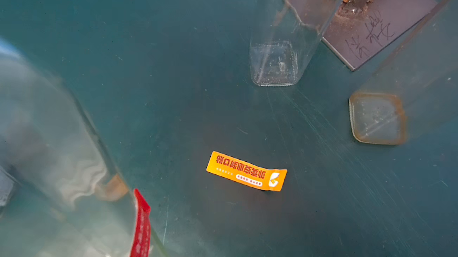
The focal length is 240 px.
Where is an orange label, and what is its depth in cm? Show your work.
Location: (236, 170)
Edge pixels: (208, 163), (283, 182)
Apparent size = √((283 − 208)² + (182 − 163)²) = 77 px
Actual size ≈ 7.5 cm
Depth = focal length × actual size / apparent size = 240 × 7.5 / 77 = 23.4 cm
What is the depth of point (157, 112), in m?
0.260
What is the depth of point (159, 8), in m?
0.300
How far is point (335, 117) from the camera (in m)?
0.256
